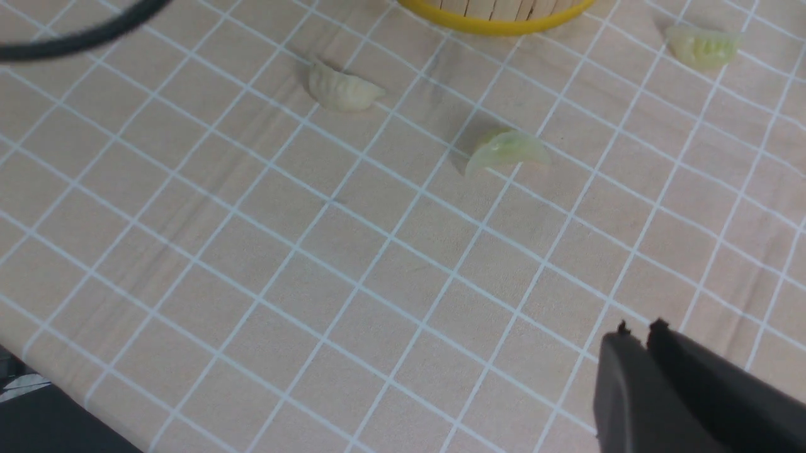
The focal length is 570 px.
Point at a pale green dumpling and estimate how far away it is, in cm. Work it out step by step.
Pixel: (507, 146)
Opposite edges: (473, 154), (542, 144)
Size in the image = √((542 - 473)² + (154 - 144)²) = 70 px
Physical size ≈ 4.8 cm
Distance = focal length · physical size / size in the image = 570 · 4.8 / 70 = 39.1 cm
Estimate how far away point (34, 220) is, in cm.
36.8
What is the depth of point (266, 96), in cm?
40.8
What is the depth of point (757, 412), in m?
0.08
